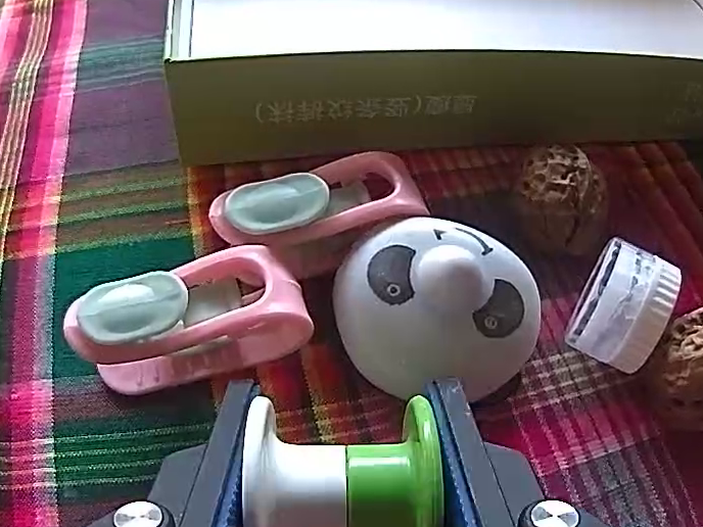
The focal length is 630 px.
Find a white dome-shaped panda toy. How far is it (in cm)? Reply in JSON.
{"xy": [434, 305], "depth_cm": 12.4}
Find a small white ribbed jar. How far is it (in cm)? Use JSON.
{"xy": [623, 305], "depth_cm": 12.3}
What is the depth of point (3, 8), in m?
0.227
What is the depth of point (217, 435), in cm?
9.3
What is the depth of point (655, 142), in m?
0.191
